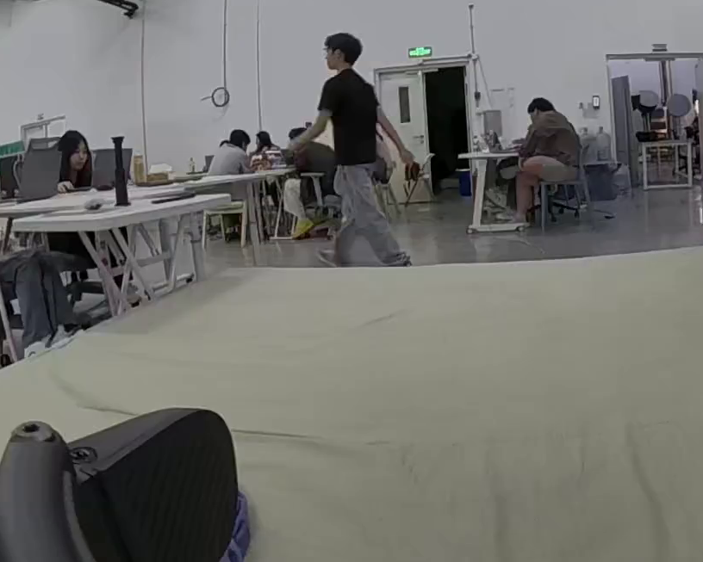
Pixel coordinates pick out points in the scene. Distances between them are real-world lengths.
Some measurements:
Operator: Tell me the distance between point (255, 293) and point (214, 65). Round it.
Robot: 748 cm
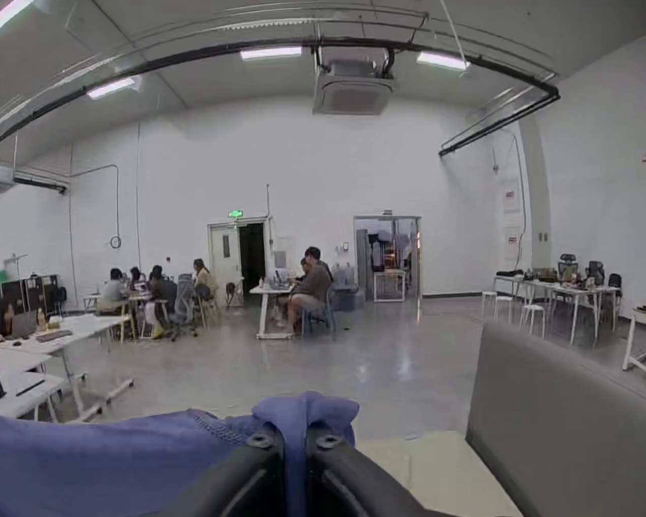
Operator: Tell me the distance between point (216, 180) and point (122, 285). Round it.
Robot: 355 cm
